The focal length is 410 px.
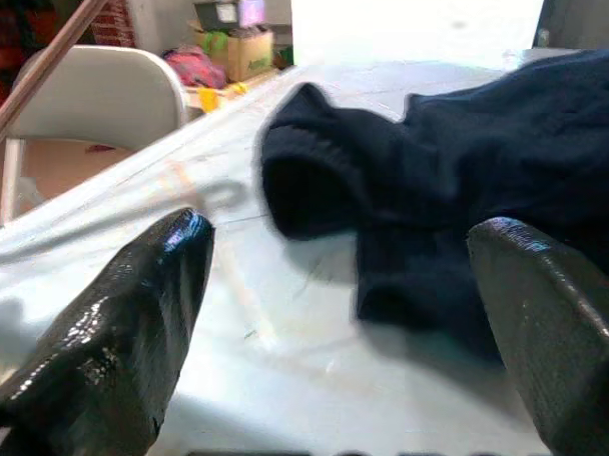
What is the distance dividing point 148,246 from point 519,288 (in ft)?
0.234

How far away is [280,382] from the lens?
18.1 cm

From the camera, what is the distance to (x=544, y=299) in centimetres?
7.2

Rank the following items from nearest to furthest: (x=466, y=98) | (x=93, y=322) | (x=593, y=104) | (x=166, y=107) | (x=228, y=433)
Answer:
(x=93, y=322) < (x=228, y=433) < (x=593, y=104) < (x=466, y=98) < (x=166, y=107)

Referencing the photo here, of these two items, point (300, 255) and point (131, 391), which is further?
point (300, 255)

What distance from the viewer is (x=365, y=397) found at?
0.172 meters

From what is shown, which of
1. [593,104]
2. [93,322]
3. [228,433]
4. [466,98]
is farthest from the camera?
[466,98]

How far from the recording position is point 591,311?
0.207 ft

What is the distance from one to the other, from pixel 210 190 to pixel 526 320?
285mm

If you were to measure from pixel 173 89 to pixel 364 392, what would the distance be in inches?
26.00

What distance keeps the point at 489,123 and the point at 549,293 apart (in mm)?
193

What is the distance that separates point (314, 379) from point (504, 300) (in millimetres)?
114

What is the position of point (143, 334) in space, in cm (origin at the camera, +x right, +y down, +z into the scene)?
(-2.5, 1.7, 6.5)

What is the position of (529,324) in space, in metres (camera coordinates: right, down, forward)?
(0.042, 0.018, 0.076)

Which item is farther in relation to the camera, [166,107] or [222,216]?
[166,107]

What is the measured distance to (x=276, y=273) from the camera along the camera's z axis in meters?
0.237

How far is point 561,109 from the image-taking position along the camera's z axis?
219 millimetres

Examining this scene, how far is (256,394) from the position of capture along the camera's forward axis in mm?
177

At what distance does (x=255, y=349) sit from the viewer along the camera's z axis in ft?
0.640

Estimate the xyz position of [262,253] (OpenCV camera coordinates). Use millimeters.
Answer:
(-26, 16, 252)

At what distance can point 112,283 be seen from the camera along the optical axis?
2.60 inches

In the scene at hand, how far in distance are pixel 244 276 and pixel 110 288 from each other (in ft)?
0.567

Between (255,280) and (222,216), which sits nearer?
(255,280)
